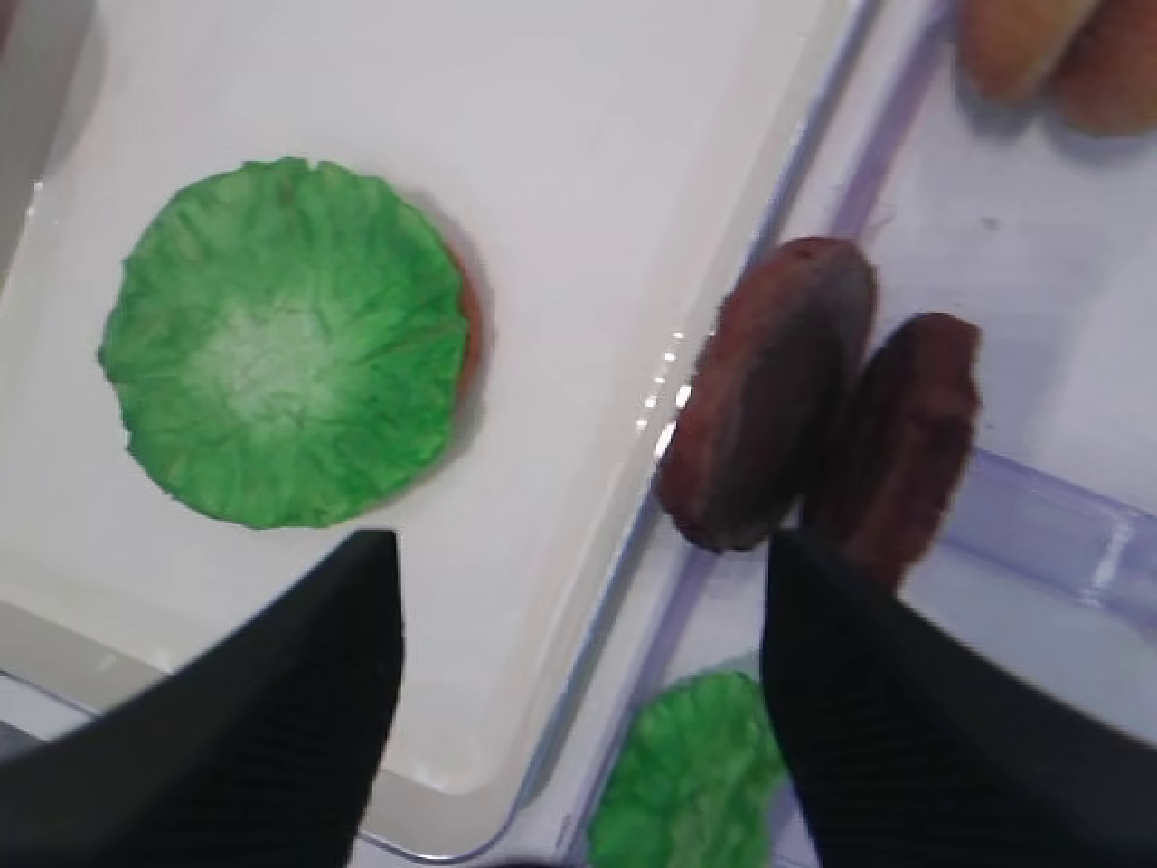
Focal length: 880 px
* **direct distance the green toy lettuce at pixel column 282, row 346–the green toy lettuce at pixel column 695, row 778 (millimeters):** 188
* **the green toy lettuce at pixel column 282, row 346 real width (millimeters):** 118
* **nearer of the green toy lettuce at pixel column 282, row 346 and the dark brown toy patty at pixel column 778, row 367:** dark brown toy patty
